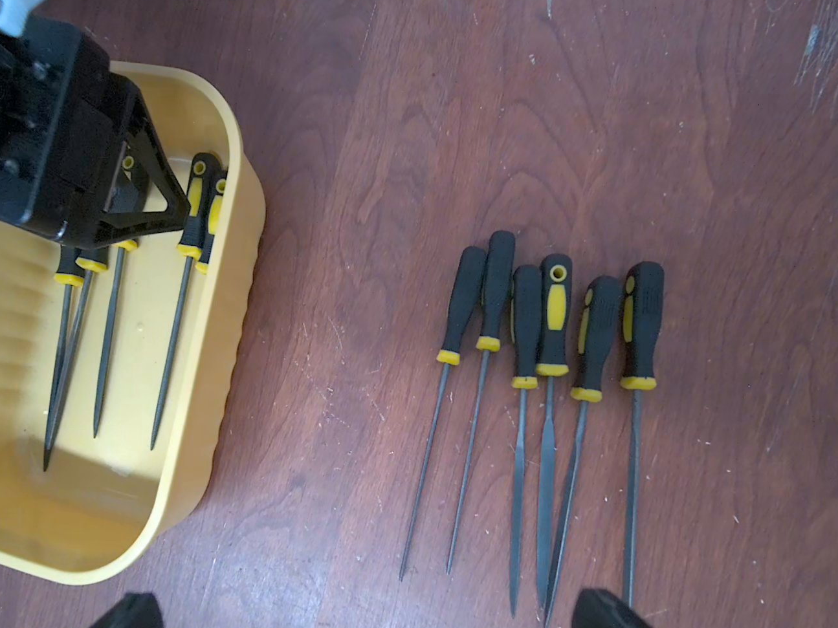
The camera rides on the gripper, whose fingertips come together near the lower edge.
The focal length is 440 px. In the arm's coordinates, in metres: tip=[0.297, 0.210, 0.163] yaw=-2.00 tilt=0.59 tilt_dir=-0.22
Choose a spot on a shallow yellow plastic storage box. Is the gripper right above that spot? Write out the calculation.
Shallow yellow plastic storage box: at (68, 522)
Going straight down, the gripper lands at: (411, 502)
Error right in the picture ≈ -0.194 m
Error up in the picture ≈ -0.013 m
Picture right, in the arm's axes = (cos(yaw), sin(yaw)) = (cos(-2.00), sin(-2.00)) = (-0.416, -0.909)
Picture up, in the arm's axes = (-sin(yaw), cos(yaw)) = (0.909, -0.416)
Move = error right × picture right + error up × picture up = -0.194 × (-0.416, -0.909) + (-0.013) × (0.909, -0.416) = (0.069, 0.182) m
Goal = tip + move = (0.297, 0.210) + (0.069, 0.182) = (0.366, 0.392) m
Length of the move = √(0.069² + 0.182²) = 0.195 m
Lined up (within 0.02 m)? 0.195 ≥ 0.02, so no
